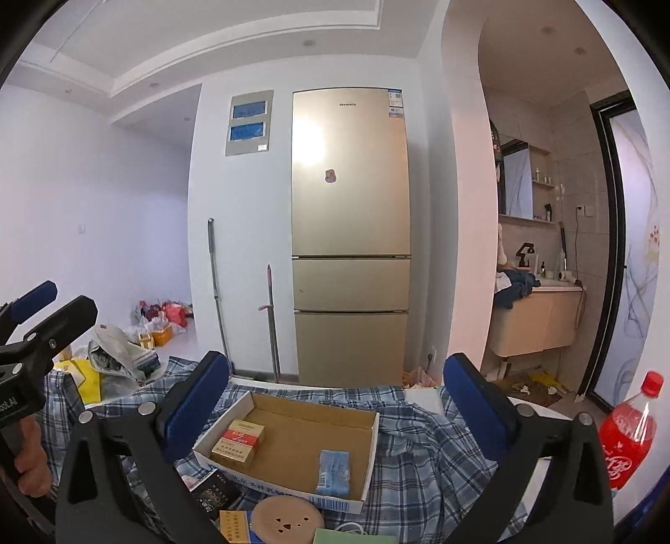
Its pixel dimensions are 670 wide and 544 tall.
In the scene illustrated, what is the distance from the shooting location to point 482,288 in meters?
1.162

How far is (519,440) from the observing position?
0.157 ft

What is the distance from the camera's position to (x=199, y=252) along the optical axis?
1.690 meters

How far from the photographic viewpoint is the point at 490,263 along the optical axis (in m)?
1.136

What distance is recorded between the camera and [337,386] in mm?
1217

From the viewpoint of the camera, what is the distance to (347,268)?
111.9cm

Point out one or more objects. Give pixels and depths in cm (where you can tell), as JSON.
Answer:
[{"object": "shallow cardboard box", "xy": [301, 423], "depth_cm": 40.1}, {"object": "red soda bottle", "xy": [627, 435]}, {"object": "yellow packet", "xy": [236, 524]}, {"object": "round wooden coaster", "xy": [288, 521]}, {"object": "small blue packet", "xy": [333, 471], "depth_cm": 27.0}, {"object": "dark packet", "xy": [213, 493]}]

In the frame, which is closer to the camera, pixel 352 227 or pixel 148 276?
pixel 352 227

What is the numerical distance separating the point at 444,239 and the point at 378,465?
1.255m

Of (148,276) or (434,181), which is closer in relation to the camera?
(434,181)

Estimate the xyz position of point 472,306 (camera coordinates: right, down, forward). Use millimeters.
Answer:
(714, 142, 1183)

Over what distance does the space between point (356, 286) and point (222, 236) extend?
107.2 cm

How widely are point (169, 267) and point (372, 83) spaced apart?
3134 millimetres

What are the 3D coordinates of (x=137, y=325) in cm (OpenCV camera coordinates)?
(-225.9, 53.3, 228.3)

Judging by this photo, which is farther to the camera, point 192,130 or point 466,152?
point 192,130

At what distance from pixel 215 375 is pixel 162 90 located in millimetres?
2716

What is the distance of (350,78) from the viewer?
1.409 m

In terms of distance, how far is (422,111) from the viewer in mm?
1430
